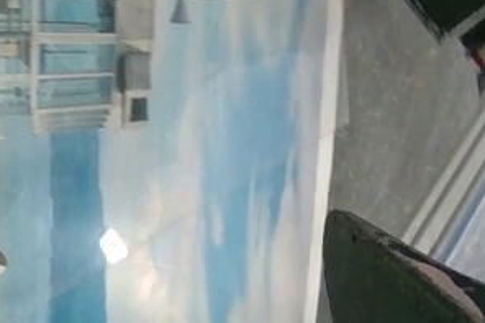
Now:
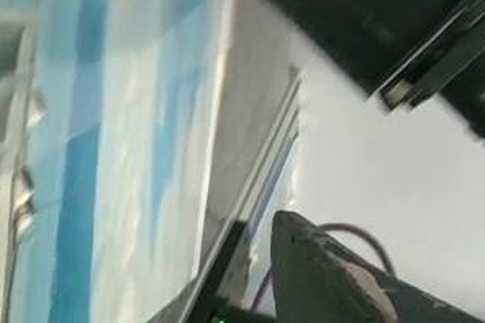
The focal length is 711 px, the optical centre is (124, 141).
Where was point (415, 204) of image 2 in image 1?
out of view
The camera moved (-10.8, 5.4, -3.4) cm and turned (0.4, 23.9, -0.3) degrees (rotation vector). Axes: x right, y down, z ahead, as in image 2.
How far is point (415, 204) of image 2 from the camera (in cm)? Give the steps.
In image 1: out of view, so can't triangulate
Estimated depth ≈ 71.0 cm
